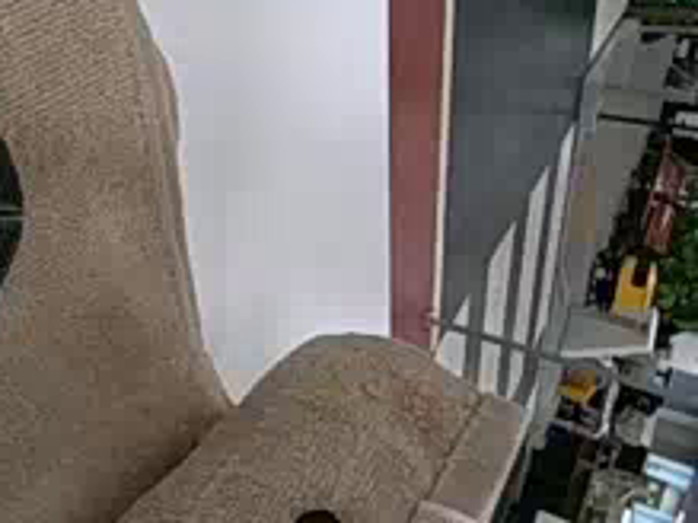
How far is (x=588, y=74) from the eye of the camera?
6293 mm

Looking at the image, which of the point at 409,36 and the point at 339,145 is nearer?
the point at 339,145

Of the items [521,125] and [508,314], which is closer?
[521,125]

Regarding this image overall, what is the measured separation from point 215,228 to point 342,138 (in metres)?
0.124

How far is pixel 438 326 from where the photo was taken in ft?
12.158

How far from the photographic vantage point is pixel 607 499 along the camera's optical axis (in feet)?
29.356

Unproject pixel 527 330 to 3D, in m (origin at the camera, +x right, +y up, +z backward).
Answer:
(1.517, -0.583, -6.322)

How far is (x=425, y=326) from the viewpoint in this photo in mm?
3738

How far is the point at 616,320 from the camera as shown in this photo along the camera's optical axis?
25.417 ft

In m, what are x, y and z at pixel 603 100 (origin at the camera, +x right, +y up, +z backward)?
(2.414, 1.559, -6.912)

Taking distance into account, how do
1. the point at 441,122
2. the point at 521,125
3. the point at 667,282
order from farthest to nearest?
the point at 667,282 → the point at 521,125 → the point at 441,122

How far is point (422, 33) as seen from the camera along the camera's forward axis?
2.827 metres

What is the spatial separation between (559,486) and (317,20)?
9318mm

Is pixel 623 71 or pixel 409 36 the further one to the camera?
pixel 623 71

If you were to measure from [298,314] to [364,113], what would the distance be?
0.423ft

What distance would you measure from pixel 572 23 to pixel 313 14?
5493 mm

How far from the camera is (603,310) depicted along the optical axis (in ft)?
26.633

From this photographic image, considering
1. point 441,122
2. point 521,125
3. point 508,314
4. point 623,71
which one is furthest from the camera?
point 623,71

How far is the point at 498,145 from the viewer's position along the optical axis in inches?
165.88

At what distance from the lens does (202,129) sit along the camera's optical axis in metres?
0.289

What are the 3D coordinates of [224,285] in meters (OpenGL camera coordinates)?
(-0.061, -0.012, -0.334)

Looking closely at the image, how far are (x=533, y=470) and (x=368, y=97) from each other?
9230 mm

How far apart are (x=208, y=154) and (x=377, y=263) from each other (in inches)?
9.02
